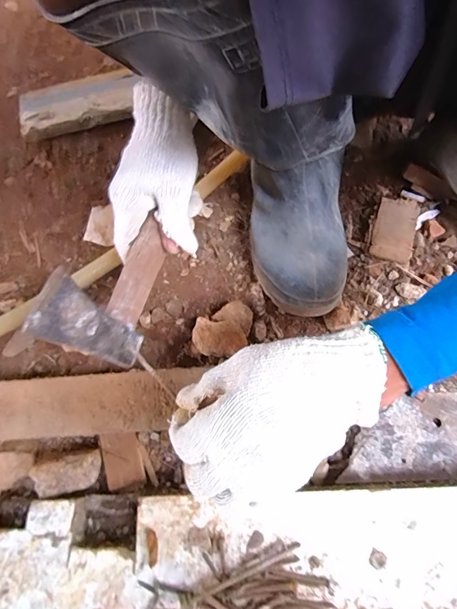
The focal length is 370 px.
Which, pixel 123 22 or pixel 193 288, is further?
pixel 193 288

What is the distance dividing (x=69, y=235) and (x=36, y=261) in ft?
0.173

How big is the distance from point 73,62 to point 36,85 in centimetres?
7.0

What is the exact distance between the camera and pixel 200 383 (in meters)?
0.281

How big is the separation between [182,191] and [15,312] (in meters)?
0.243

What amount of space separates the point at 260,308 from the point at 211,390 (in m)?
0.169

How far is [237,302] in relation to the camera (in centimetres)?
40.9

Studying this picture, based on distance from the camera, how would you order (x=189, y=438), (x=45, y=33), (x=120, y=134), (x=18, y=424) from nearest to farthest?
1. (x=189, y=438)
2. (x=18, y=424)
3. (x=120, y=134)
4. (x=45, y=33)

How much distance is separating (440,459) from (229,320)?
0.804ft

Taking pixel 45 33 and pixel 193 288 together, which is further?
pixel 45 33

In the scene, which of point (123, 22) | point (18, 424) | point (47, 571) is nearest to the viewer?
point (123, 22)

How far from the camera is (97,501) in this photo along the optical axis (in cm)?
34.4

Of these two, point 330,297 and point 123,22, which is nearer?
point 123,22

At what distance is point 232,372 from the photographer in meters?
0.267

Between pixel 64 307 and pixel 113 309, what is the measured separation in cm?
4.8

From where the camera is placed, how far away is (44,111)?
1.705 feet

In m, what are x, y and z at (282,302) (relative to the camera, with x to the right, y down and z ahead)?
(0.058, -0.002, 0.396)

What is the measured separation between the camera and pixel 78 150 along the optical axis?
51.8 centimetres

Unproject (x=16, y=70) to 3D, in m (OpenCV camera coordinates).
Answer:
(-0.337, -0.371, 0.583)

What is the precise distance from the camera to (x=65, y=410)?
1.162ft

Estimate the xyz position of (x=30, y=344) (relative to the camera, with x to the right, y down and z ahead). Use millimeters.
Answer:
(-227, 46, 421)

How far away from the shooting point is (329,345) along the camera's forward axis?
252 mm

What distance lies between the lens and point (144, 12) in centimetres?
18.6
